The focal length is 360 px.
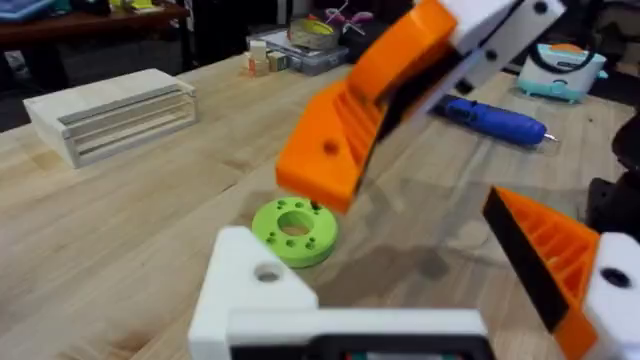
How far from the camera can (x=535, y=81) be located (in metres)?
0.75

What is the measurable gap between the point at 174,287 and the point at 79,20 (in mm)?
1298

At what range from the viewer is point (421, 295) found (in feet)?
1.12

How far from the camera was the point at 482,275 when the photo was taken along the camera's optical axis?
0.37 metres

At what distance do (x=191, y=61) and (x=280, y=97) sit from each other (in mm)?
2385

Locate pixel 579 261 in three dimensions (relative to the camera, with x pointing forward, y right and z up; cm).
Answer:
(12.1, 8.7, -2.6)

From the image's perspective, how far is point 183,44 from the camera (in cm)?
267.8

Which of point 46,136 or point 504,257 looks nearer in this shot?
point 504,257

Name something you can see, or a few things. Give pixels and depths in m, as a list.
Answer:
- screwdriver (496, 118): 0.587 m

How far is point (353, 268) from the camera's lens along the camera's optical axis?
361 mm

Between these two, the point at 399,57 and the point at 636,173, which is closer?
the point at 399,57

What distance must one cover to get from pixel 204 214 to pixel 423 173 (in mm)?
293

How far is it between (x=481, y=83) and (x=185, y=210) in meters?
0.32

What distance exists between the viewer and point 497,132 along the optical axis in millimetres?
592

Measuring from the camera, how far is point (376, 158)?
0.52 m

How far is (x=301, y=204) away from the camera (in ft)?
1.31

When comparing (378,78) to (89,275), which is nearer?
(378,78)

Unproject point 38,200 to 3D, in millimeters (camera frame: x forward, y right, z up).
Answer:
(399, -306, -19)
